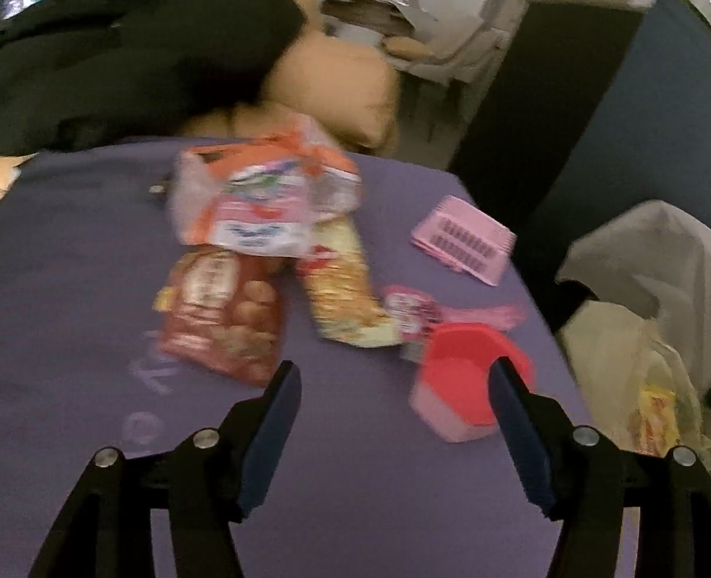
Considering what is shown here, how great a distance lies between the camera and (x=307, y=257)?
0.229m

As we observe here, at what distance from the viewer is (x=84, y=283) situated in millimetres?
202

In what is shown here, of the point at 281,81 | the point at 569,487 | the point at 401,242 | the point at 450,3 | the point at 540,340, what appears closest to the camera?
the point at 569,487

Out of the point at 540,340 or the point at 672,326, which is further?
the point at 672,326

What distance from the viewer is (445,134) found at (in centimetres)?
239.0

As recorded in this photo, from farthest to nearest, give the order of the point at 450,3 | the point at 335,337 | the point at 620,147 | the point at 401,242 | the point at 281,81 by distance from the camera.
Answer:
the point at 450,3
the point at 281,81
the point at 620,147
the point at 401,242
the point at 335,337

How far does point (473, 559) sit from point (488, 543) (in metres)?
0.012

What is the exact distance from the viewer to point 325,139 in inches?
10.99

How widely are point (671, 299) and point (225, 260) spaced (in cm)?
48.6

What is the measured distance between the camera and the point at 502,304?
0.924 feet

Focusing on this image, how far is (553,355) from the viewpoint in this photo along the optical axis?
251mm

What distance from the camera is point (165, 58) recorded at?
0.343m

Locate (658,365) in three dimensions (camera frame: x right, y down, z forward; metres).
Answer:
(0.333, 0.089, 0.294)

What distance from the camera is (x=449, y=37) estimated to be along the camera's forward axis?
1803mm

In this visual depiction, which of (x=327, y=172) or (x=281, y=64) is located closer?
(x=327, y=172)

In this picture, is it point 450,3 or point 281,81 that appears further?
point 450,3

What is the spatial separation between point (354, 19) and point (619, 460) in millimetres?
2845

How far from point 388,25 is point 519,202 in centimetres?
233.9

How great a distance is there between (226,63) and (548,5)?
1.964 ft

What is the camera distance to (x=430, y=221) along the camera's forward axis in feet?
0.968

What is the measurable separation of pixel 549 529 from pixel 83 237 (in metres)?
0.379

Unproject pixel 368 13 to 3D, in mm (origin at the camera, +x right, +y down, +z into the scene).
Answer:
(41, -1951, 2046)

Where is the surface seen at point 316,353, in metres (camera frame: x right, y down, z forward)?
(-0.023, 0.038, 0.212)
